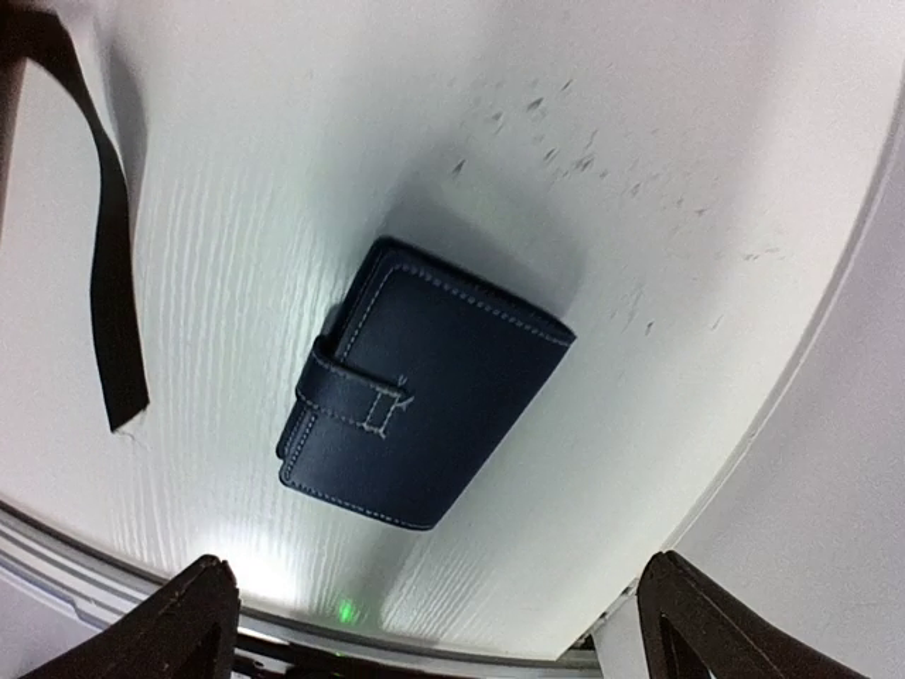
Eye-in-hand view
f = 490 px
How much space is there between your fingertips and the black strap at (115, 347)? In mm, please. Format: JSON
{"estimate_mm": 175}
